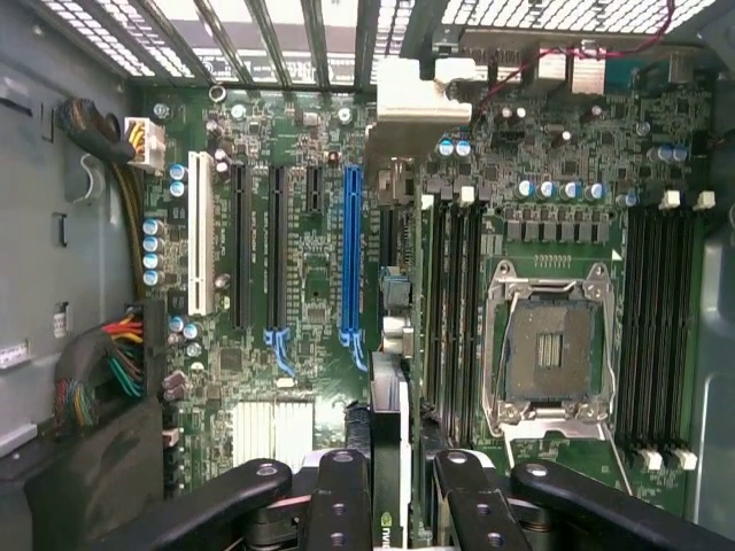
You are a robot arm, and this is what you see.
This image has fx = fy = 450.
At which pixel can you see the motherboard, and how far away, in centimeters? (x=287, y=379), 25.5 cm
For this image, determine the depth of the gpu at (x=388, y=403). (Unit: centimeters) 13.3 cm
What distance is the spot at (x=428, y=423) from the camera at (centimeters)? 13.7 cm
